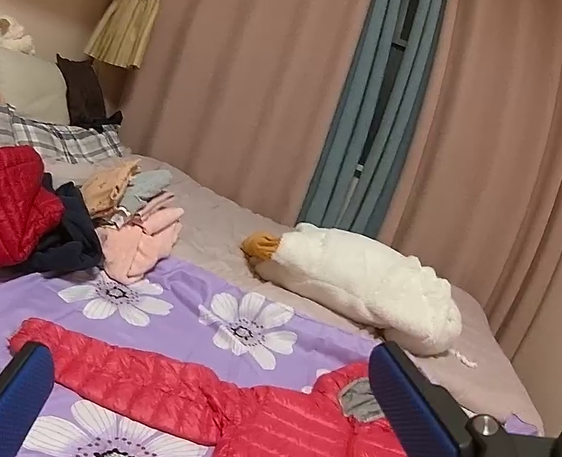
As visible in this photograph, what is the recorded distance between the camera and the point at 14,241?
0.577 m

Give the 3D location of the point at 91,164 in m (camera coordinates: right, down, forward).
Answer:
(-0.664, -0.234, 1.201)

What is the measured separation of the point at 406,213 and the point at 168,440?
4.342ft

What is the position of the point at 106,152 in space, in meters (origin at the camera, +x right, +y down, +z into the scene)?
(-0.699, -0.317, 1.386)

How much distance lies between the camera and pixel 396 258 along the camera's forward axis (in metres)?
0.935

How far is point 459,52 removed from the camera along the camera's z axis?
135.0 centimetres

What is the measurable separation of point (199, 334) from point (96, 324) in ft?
0.690

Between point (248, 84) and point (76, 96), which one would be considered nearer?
point (76, 96)

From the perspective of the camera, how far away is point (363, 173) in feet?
4.992

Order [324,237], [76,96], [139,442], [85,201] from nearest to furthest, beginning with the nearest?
[139,442] → [85,201] → [324,237] → [76,96]

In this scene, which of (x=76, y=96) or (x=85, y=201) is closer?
(x=85, y=201)

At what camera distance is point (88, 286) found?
718mm

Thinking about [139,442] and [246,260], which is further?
[246,260]

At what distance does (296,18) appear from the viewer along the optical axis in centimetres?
146.7

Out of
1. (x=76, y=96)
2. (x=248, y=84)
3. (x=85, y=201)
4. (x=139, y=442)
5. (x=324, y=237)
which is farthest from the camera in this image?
(x=248, y=84)

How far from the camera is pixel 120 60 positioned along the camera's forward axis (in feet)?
4.851

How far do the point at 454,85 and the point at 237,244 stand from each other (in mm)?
1110

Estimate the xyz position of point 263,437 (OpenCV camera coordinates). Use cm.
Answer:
(-1.5, 29.1, 46.8)

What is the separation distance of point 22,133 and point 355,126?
1251mm

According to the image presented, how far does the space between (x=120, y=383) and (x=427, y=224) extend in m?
1.339

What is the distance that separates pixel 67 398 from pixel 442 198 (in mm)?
1466

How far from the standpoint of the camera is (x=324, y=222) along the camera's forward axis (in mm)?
1611

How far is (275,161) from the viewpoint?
5.277 ft
